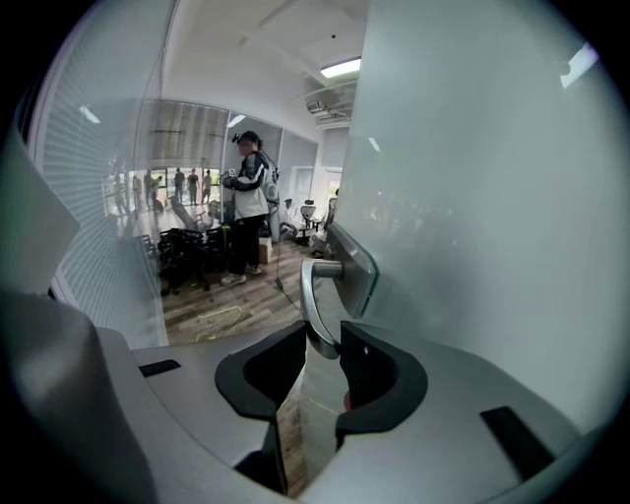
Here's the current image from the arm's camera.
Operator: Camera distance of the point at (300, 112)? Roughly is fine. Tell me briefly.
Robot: The range from the camera to the point at (300, 112) is 2.6 m.
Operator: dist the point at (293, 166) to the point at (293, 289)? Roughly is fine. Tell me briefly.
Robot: The point at (293, 166) and the point at (293, 289) are 2.7 m apart.
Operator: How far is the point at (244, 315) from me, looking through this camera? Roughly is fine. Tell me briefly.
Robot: The distance between the lens and the point at (244, 315) is 1.2 m.
